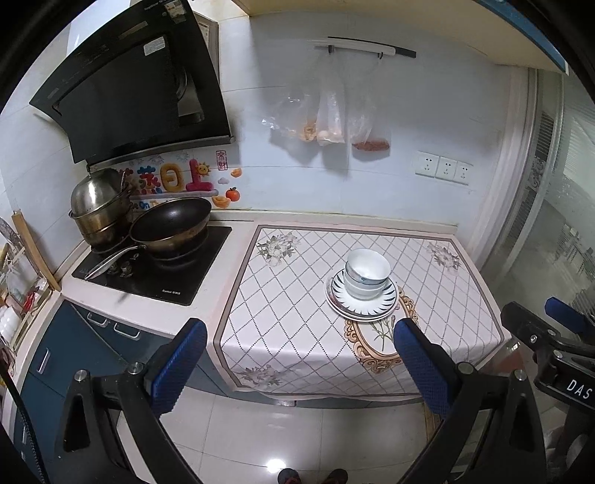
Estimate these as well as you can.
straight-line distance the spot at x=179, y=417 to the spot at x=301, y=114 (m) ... 1.51
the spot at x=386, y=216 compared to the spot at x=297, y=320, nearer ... spot at x=297, y=320
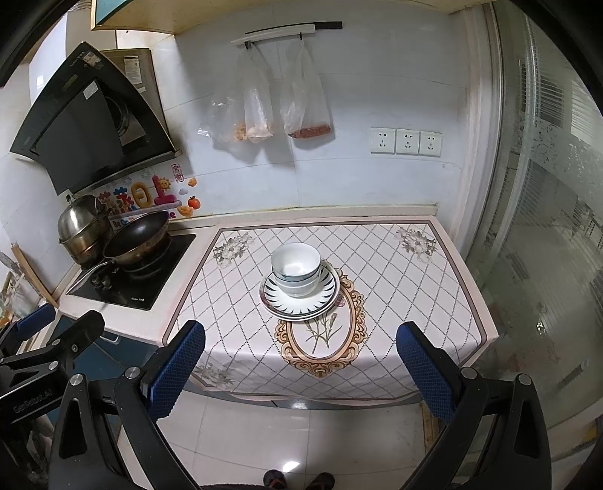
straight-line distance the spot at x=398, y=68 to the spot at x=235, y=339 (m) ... 0.90
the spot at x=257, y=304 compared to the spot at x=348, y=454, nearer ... spot at x=257, y=304
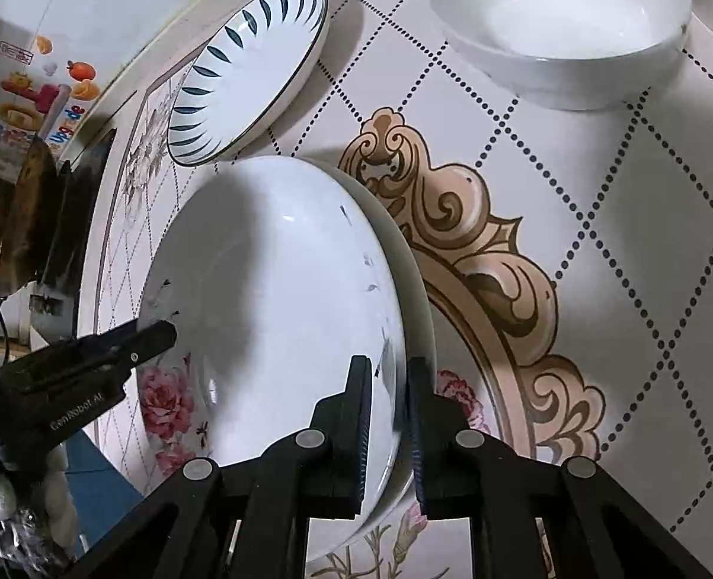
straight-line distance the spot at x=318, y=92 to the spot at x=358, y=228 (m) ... 0.14
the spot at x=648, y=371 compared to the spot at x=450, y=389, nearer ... spot at x=648, y=371
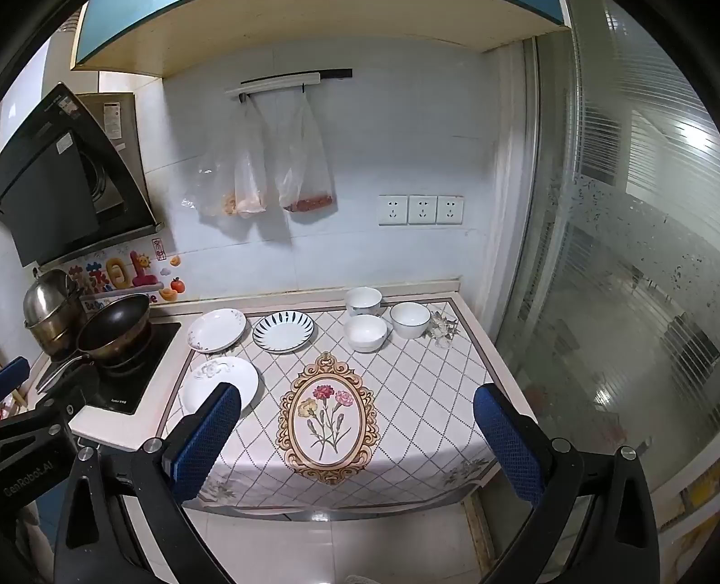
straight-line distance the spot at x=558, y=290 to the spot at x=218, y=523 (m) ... 1.58
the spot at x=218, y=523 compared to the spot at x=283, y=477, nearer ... spot at x=283, y=477
